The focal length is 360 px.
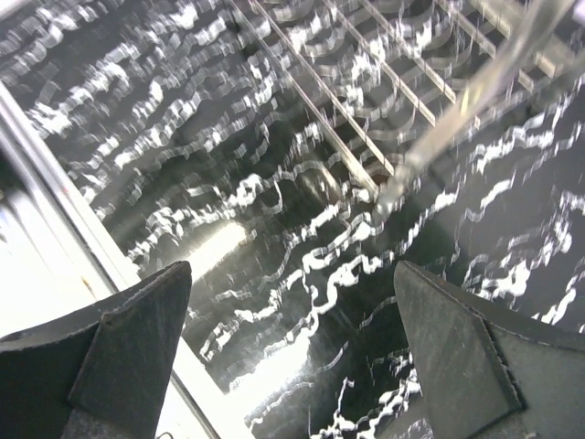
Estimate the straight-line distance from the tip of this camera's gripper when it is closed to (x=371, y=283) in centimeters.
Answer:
30.3

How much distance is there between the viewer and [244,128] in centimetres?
50.2

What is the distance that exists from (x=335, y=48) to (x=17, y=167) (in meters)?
0.497

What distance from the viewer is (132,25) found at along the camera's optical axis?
0.569 meters

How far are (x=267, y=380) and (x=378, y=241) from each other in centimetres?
21.1

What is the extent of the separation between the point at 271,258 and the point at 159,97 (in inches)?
11.74

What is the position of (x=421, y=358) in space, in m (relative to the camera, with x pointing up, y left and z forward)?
(-0.045, -0.041, 0.117)

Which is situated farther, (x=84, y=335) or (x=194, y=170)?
(x=194, y=170)

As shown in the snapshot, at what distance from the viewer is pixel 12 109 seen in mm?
544

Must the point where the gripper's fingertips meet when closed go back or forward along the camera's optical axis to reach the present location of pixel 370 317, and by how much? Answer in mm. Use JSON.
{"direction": "forward", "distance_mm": 273}

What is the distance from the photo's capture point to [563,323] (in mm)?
403

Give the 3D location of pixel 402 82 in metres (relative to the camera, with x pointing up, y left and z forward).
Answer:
(0.198, -0.150, 0.502)

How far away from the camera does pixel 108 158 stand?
1.665ft

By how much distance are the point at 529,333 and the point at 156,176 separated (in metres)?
0.492

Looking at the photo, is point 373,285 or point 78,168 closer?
point 373,285

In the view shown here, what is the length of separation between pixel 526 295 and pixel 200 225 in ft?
1.336

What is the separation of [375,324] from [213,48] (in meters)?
0.460

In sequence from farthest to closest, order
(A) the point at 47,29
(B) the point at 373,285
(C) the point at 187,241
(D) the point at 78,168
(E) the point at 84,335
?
(A) the point at 47,29 → (D) the point at 78,168 → (C) the point at 187,241 → (B) the point at 373,285 → (E) the point at 84,335

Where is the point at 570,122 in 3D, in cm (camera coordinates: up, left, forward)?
(13.3, -36.2, 46.6)

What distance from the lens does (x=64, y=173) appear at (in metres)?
0.507

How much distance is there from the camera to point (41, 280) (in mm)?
467

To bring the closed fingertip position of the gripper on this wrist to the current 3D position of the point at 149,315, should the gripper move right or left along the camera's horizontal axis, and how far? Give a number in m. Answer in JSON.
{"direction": "left", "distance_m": 0.042}

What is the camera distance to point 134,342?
0.097 metres

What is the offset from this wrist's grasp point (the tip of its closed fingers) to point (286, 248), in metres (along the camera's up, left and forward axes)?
(-0.012, 0.010, 0.303)

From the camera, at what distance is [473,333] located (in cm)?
8.3

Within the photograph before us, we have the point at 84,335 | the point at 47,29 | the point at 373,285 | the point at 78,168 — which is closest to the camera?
the point at 84,335
